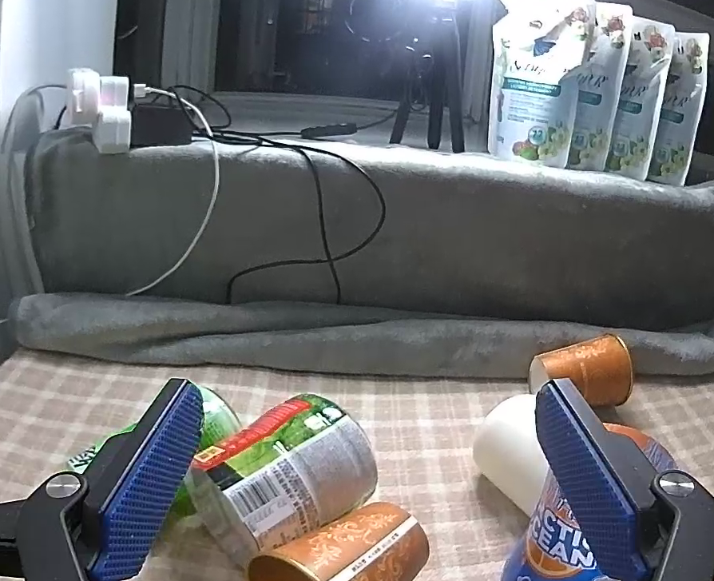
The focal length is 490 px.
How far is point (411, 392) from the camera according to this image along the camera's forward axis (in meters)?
0.447

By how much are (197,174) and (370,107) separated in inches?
32.52

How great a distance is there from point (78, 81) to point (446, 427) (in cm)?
45.5

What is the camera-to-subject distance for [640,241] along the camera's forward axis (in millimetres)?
467

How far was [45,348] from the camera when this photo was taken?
16.64 inches

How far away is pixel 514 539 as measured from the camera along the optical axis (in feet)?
0.961

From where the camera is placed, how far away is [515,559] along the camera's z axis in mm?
219

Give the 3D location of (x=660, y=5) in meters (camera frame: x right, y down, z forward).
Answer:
(0.849, -0.775, 1.003)

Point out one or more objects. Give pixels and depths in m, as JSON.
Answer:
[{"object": "blue printed cup", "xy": [554, 576], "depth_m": 0.193}, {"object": "orange patterned cup", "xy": [340, 580], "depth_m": 0.197}, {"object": "white cup", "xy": [511, 452], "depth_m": 0.305}, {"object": "green labelled cup", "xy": [292, 472], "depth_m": 0.252}]

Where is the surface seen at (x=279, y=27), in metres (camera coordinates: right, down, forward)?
(-0.198, -0.645, 1.081)

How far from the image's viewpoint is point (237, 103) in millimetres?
1130

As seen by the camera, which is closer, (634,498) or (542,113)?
(634,498)

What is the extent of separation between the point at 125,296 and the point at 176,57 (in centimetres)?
79.1

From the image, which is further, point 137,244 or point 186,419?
point 137,244

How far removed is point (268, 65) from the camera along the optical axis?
112.5 cm

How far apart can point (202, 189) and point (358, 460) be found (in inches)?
11.35

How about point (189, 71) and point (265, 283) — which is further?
point (189, 71)

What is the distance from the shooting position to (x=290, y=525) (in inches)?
9.44
